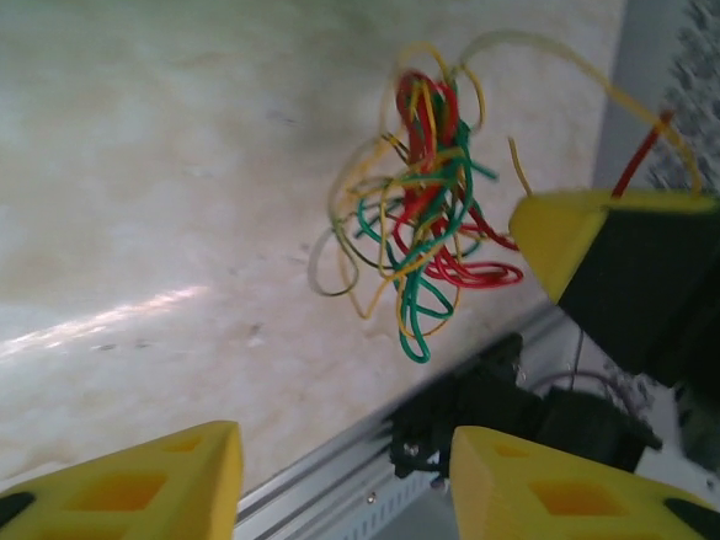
**Please tell me the depth of pixel (479, 91) as seen from the camera.**
34.9 cm.

**Pixel (431, 7) — depth?**
29.3 cm.

**How much distance lies between pixel (190, 292) and pixel (614, 108), point to point?**
57.6 cm.

**Can you tell how far pixel (459, 443) is from the camera?**
9.0 cm.

**Tell me how far into the scene pixel (190, 292) sits, measured from the camera.**
22.6 cm.

**Range to pixel (614, 108)?**
59.6 cm.

**Please tell me the depth of pixel (294, 454) as seen from the camera.**
31.2 cm.

